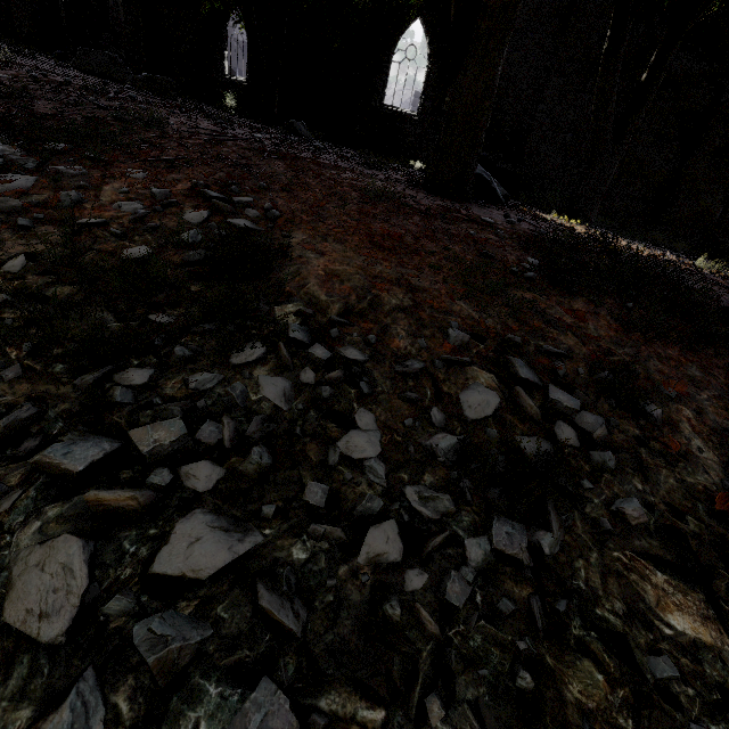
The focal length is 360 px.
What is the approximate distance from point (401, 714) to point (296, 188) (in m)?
3.21

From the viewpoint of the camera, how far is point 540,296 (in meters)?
2.46

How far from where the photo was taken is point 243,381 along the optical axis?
1.52 m

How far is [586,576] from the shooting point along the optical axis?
119cm

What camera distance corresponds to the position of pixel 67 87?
457 cm

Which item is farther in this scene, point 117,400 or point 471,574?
point 117,400

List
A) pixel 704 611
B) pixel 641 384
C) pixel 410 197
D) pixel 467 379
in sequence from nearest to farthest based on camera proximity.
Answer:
pixel 704 611 < pixel 467 379 < pixel 641 384 < pixel 410 197

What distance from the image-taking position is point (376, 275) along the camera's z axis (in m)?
2.28

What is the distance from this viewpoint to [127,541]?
40.7 inches

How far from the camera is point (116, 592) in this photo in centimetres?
95

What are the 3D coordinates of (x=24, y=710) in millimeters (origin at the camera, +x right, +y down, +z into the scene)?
(-727, 740, 780)

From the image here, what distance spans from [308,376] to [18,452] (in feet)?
3.20

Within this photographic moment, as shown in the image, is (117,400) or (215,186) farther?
(215,186)

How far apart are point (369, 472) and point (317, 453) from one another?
0.20m

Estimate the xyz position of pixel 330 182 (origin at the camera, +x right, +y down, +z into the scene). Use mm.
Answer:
(-312, -1689, 3389)

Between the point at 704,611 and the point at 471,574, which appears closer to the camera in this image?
the point at 471,574

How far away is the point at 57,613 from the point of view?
0.88 metres

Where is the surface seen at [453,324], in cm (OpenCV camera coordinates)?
(50, -23, 204)

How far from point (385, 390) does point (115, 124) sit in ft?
12.2

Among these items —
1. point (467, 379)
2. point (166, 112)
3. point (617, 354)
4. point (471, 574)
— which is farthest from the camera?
point (166, 112)

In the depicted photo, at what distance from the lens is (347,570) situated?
1.08 metres

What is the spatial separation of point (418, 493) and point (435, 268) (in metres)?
1.63

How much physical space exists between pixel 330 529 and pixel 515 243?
9.49ft
